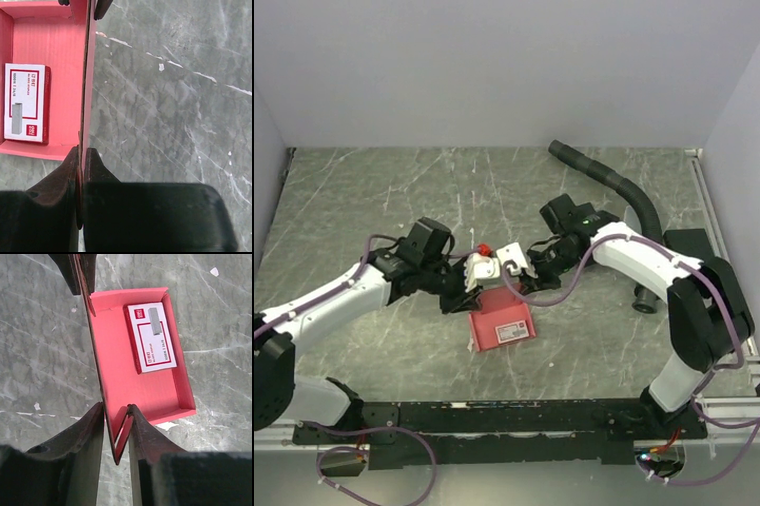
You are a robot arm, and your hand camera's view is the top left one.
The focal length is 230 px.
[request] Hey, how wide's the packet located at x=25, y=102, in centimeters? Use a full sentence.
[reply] The real width of the packet located at x=25, y=102 is roughly 3.9 cm.
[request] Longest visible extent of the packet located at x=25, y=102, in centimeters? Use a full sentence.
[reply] The longest side of the packet located at x=25, y=102 is approximately 6.7 cm.
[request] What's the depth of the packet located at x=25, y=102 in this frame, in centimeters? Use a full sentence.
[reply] The z-distance from the camera to the packet located at x=25, y=102 is 20.2 cm.
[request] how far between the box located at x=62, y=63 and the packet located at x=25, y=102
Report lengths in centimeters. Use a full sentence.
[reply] The distance of the box located at x=62, y=63 from the packet located at x=25, y=102 is about 4.9 cm.
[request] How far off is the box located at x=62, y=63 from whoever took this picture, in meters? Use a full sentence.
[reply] Looking through the camera, the box located at x=62, y=63 is about 0.212 m away.
